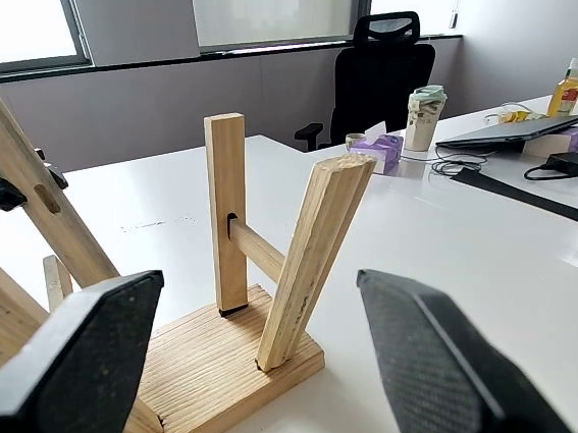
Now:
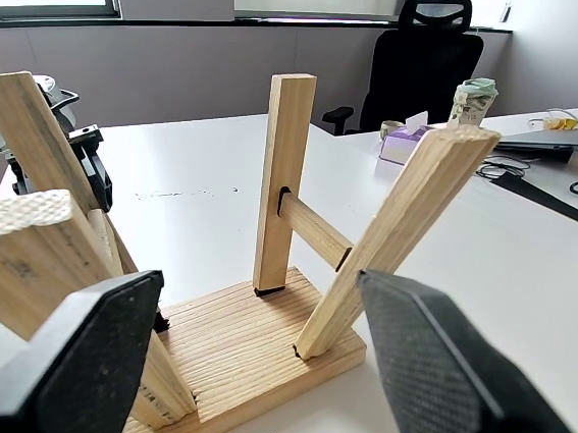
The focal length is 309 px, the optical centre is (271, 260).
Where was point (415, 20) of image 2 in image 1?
[369, 37]
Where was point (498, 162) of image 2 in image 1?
[457, 159]
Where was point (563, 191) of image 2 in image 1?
[519, 179]
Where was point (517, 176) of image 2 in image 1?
[474, 171]
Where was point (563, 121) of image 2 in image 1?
[515, 114]
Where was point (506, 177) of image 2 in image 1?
[464, 173]
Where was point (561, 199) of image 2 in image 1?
[517, 186]
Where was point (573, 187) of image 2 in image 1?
[527, 175]
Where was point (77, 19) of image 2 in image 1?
[50, 71]
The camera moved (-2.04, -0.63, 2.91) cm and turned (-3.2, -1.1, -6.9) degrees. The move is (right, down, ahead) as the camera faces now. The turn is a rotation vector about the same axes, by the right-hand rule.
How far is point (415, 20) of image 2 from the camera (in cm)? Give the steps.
In image 1: (369, 37)
Lens distortion: small
Corrected for the turn = (369, 37) rotated by (3.2, 1.1, 6.9) degrees = (408, 23)
Disparity in x = 408 - 415 = -7 px, too small to triangulate
Depth by eye: about 140.7 cm
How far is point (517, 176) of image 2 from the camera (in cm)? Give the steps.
In image 1: (474, 171)
Lens distortion: small
Corrected for the turn = (474, 171) rotated by (3.2, 1.1, 6.9) degrees = (497, 177)
Disparity in x = 497 - 517 = -20 px
Pixels from centre = 497 - 271 = 226 px
Depth = (focal length * move right - pixels from centre * move ahead) / disparity = (309 * (-2.04) - 226 * 2.91) / (-20) = (-630.36 - 657.66) / (-20) = -1288.02 / (-20) = 64.4 cm
